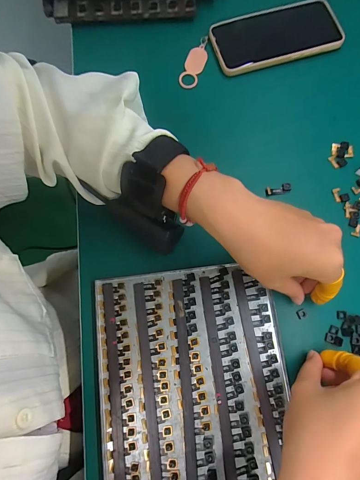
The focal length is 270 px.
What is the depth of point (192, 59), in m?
0.34
